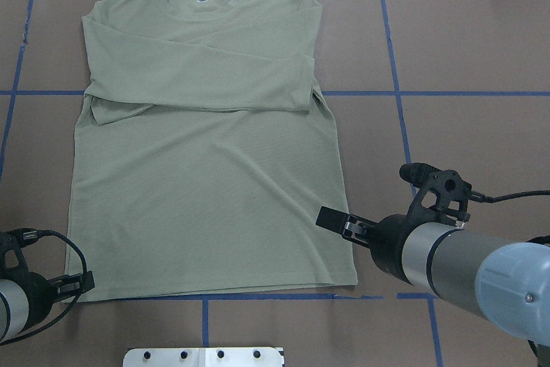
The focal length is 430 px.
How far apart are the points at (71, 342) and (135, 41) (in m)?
0.599
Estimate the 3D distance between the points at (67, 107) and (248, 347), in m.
0.576
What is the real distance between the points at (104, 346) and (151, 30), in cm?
63.4
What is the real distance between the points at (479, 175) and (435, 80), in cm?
21.7
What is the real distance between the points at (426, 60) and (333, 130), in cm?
27.8
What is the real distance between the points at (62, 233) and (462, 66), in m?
0.894
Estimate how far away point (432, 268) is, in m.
0.421
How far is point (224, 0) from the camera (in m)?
0.977
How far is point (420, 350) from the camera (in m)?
0.730
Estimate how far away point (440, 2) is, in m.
0.982
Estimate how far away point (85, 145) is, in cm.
85.2
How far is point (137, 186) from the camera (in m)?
0.822
